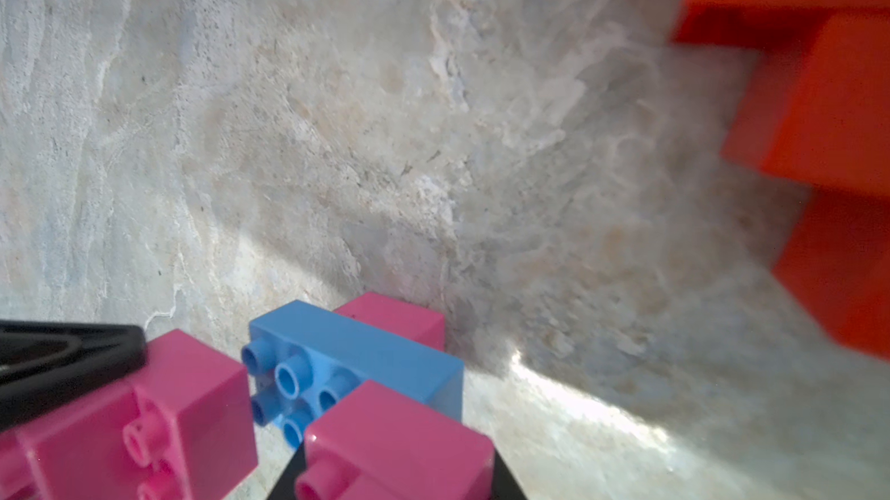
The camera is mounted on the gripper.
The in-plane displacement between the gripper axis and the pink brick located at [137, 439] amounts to 6 cm to the left and 1 cm up.
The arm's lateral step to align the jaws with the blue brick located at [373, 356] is 1 cm to the left.
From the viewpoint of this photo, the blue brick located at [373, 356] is 10 cm away.
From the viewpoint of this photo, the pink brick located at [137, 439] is 8 cm away.
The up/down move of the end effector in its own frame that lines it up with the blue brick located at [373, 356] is 2 cm up.
